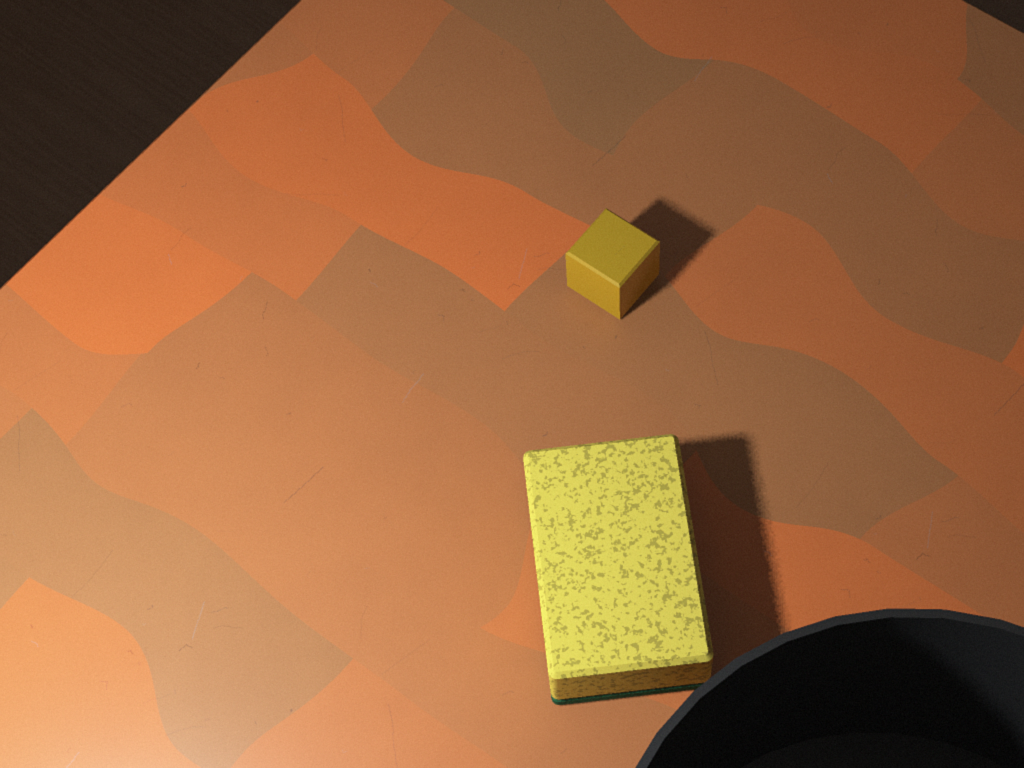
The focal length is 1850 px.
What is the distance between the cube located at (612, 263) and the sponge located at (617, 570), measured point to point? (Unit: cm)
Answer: 13.7 cm
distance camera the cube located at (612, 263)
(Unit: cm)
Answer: 75.3 cm
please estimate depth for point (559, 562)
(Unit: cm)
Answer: 68.7 cm
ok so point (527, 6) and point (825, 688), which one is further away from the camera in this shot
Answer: point (527, 6)
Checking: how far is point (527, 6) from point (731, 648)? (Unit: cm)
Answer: 32.2 cm
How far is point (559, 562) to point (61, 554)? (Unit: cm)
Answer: 20.3 cm
